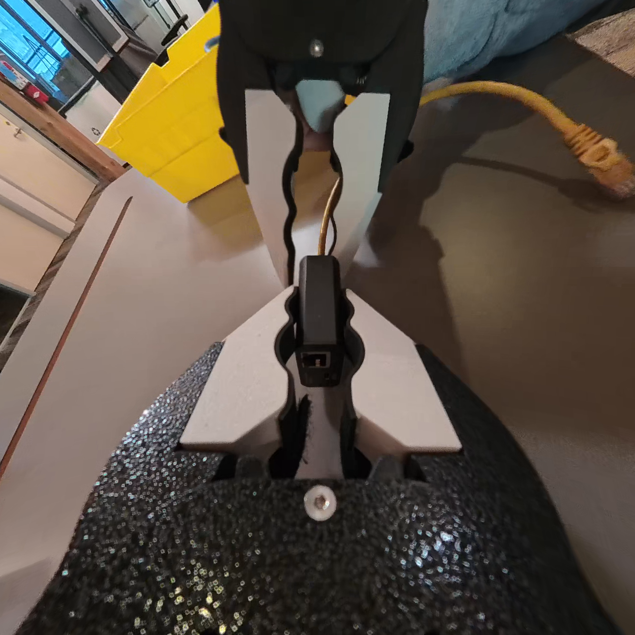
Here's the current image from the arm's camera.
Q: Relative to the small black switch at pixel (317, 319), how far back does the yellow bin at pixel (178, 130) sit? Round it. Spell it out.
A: seven inches
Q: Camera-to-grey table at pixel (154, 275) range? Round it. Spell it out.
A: thirteen inches
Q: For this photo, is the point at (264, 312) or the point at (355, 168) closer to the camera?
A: the point at (264, 312)
